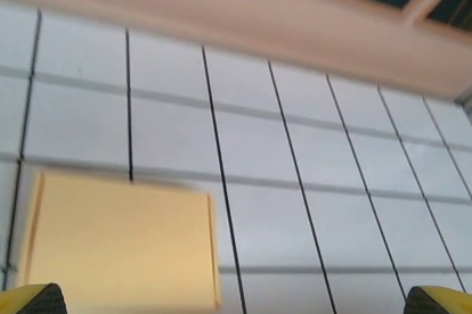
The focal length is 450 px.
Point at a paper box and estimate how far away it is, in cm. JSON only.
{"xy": [128, 248], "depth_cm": 35.0}
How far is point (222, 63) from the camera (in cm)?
58.9
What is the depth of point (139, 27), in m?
0.56
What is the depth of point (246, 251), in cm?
44.3
